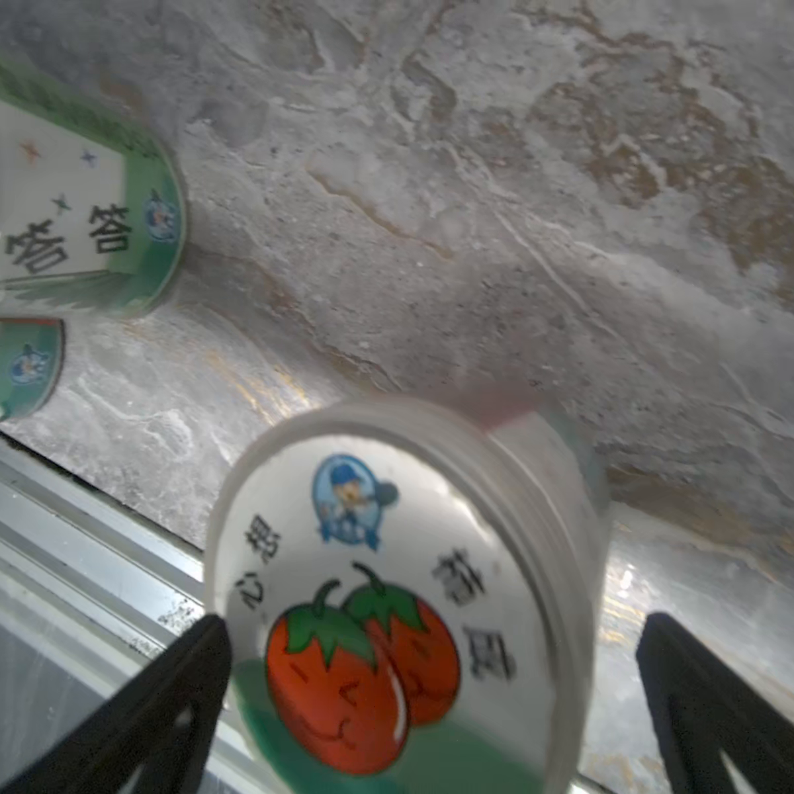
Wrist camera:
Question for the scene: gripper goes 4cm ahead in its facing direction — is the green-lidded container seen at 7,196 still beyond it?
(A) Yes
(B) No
A
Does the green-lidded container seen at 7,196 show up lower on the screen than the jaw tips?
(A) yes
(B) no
B
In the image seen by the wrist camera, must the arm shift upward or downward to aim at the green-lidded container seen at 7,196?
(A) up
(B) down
A
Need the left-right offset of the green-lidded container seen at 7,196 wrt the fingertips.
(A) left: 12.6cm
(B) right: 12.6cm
A
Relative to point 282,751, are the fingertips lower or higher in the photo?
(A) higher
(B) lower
A
